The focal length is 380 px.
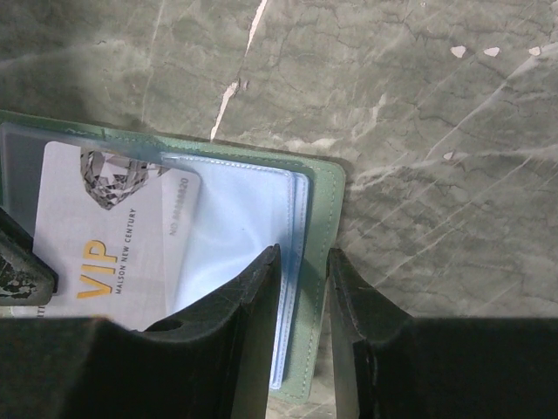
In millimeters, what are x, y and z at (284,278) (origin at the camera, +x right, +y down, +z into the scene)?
(3, 29, 158)

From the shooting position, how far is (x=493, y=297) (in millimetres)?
141

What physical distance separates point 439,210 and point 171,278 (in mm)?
114

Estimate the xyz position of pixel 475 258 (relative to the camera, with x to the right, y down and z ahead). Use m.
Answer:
(0.076, 0.019, 0.138)

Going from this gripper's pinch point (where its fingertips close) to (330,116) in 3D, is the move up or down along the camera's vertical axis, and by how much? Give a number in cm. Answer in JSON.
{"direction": "up", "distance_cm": 5.3}

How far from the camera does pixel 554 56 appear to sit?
11.4cm

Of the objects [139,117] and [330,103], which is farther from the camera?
[139,117]

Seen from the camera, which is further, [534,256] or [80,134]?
[80,134]

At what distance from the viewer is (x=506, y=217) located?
0.13 meters

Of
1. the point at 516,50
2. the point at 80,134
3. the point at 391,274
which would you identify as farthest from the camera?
the point at 80,134

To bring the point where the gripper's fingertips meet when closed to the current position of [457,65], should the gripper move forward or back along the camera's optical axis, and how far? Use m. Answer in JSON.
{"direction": "back", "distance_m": 0.026}

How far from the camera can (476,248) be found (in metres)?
0.14

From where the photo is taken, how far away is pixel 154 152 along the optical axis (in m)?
0.16

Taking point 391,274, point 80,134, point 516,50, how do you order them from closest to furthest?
point 516,50, point 391,274, point 80,134

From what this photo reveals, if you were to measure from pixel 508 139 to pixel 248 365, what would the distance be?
0.370ft

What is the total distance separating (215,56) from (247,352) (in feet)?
0.36

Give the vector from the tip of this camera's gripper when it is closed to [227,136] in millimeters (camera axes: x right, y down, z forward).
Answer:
(-30, -47, 3)

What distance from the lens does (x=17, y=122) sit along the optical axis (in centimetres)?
17.7

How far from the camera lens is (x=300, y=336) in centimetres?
16.6

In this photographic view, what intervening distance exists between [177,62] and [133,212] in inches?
2.40

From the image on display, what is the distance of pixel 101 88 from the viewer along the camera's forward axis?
0.16 metres

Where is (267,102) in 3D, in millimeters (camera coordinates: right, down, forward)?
(-4, -40, 145)

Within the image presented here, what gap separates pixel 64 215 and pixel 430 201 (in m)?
0.14

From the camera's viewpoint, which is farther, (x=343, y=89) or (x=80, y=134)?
(x=80, y=134)

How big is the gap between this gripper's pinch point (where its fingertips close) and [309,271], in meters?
0.01

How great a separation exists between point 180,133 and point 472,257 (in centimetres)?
12.6

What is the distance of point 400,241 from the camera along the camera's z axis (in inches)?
5.70
